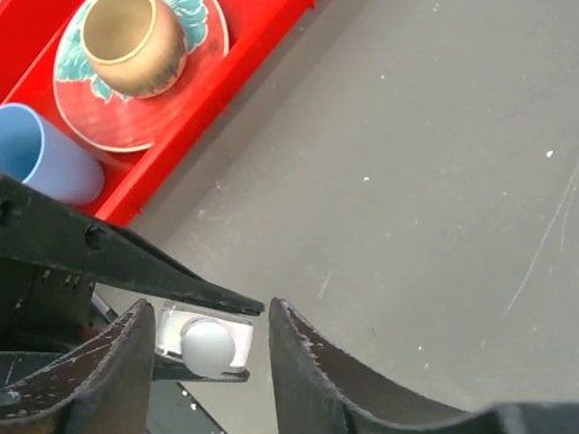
right or left: where does the brown cup at (x=132, y=35) have to go to get to the blue cup at (x=20, y=144)?
1) right
2) left
2)
Regarding the picture, is the brown cup at (x=132, y=35) down or up from the blue cup at (x=20, y=144)?
1) down
2) up
2)
